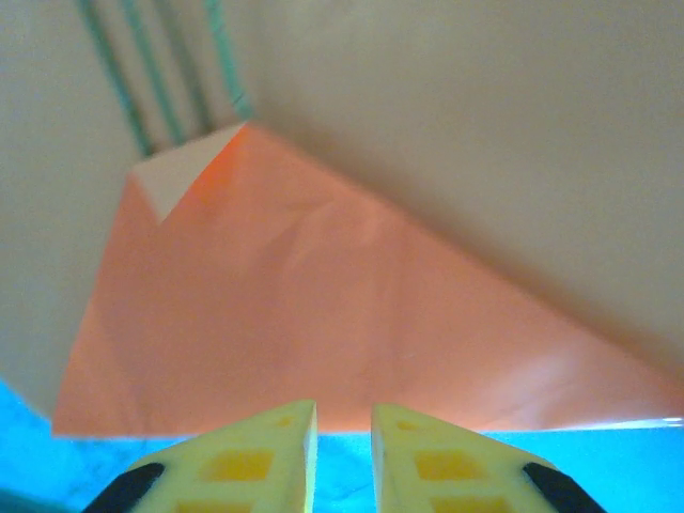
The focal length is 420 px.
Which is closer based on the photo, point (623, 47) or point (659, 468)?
point (623, 47)

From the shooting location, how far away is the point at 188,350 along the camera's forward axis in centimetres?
24.4

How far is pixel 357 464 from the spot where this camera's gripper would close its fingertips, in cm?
14.8

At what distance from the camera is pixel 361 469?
22.2cm

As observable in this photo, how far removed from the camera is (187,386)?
0.823 ft

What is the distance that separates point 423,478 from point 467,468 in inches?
0.48

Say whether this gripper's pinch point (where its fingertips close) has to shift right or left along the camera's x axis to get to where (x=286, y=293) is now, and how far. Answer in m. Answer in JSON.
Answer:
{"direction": "left", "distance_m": 0.028}

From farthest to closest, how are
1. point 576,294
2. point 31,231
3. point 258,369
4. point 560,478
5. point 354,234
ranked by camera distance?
point 31,231 → point 258,369 → point 354,234 → point 576,294 → point 560,478

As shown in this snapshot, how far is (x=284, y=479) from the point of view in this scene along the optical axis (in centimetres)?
6.0

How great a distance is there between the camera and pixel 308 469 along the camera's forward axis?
0.08 meters

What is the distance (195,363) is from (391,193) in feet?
0.50

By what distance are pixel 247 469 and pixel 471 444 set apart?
38 millimetres

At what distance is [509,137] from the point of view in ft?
0.52

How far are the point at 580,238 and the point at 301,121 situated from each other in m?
0.12

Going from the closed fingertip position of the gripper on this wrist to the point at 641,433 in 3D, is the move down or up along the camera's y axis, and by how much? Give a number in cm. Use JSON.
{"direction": "down", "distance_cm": 3.5}

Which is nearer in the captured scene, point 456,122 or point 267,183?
point 456,122

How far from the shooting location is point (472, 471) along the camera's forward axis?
68mm

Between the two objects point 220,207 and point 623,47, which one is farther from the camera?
point 220,207

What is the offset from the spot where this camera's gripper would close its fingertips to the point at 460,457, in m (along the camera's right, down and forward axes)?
(0.019, -0.003, -0.022)

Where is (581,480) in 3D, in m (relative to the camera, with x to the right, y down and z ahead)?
(0.106, 0.097, 0.183)

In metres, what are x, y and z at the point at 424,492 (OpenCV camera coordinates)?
(0.012, 0.032, 0.058)

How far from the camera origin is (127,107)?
218mm

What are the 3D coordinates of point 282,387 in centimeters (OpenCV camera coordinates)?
(-3.2, 6.9, 22.7)

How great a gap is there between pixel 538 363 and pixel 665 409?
48mm

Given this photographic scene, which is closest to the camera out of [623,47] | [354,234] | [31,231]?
[623,47]

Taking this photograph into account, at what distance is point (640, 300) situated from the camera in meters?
0.16
